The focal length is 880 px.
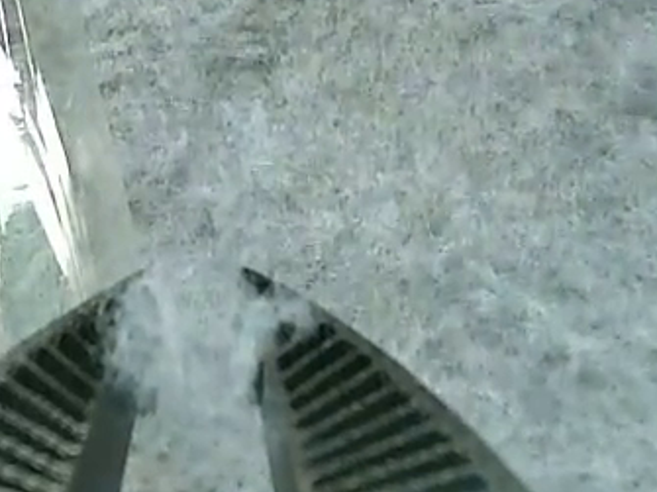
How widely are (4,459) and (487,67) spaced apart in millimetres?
152

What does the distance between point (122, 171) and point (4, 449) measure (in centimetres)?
10.0

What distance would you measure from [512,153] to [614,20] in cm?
4.8

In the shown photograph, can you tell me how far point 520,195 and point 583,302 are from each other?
2.6cm

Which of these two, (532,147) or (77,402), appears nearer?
(77,402)

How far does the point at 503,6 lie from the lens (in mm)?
218

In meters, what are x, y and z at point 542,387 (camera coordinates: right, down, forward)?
(0.041, 0.027, 0.185)

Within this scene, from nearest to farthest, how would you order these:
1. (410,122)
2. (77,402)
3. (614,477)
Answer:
(77,402) < (614,477) < (410,122)

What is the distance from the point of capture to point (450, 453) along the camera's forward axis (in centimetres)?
9.7

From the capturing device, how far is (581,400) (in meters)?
0.185

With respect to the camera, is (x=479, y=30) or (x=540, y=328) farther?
(x=479, y=30)

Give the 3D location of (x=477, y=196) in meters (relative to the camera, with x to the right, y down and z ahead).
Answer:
(0.032, -0.011, 0.198)

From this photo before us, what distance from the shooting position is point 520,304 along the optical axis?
19.0 cm

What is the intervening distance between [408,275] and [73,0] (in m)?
0.100

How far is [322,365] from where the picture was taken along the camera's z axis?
0.113m

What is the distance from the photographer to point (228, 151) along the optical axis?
7.55 inches

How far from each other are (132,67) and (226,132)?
0.027 metres

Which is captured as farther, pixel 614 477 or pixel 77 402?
pixel 614 477

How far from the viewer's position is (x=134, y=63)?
19.6cm

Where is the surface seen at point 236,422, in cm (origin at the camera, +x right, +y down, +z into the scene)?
(-1.8, 3.3, 17.2)

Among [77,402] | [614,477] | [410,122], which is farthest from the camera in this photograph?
[410,122]

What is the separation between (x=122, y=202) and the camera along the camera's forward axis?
0.183 m

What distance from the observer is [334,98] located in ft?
0.659
